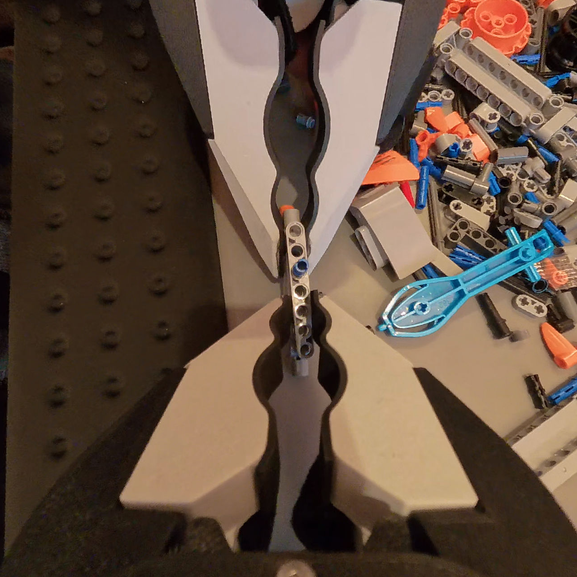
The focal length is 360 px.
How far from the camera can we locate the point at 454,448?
68 mm

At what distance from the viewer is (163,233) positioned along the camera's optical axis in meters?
0.181

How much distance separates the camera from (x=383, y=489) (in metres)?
0.061

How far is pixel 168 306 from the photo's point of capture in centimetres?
16.7

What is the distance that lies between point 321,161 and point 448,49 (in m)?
0.139

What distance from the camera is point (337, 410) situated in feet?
0.256

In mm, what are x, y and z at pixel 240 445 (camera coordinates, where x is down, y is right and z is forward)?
(33, -10, 70)

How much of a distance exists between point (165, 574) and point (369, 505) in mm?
37

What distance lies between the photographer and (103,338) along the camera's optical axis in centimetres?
16.3

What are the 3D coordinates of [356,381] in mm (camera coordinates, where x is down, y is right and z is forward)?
(24, 17, 87)

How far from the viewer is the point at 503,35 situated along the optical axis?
0.221 meters

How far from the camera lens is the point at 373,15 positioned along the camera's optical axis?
126 millimetres

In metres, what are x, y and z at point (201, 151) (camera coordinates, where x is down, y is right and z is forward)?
(-0.069, -0.046, 0.206)

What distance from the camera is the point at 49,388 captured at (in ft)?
0.511
